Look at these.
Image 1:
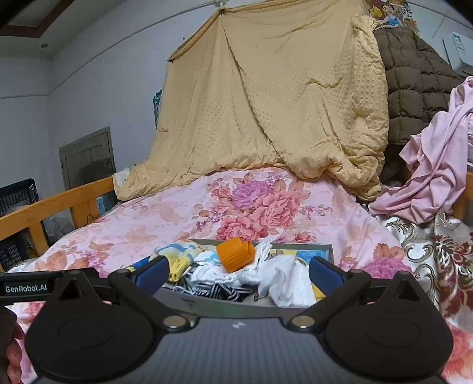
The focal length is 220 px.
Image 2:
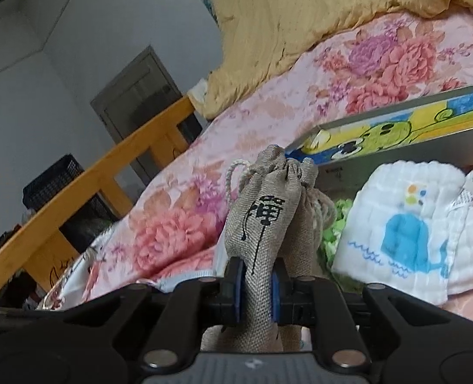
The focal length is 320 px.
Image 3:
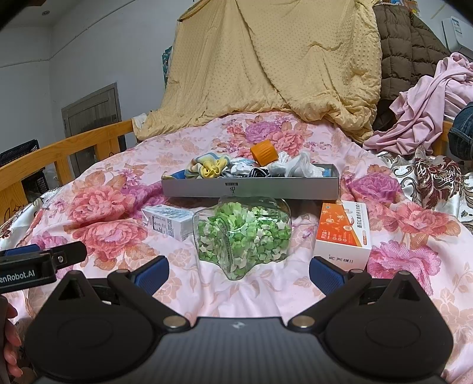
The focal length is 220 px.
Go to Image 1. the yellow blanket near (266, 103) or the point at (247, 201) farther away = The yellow blanket near (266, 103)
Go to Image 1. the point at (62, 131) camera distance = 64 in
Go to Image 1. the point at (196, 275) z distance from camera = 12 in
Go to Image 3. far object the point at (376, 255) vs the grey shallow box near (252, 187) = The grey shallow box near (252, 187)
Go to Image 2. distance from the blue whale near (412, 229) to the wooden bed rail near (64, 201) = 27 in
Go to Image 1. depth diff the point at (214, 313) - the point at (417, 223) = -4 in
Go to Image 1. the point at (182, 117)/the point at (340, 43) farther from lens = The point at (182, 117)
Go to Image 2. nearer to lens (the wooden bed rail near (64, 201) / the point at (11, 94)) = The wooden bed rail near (64, 201)
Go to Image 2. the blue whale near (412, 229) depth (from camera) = 9 in
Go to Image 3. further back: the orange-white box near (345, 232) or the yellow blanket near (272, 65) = The yellow blanket
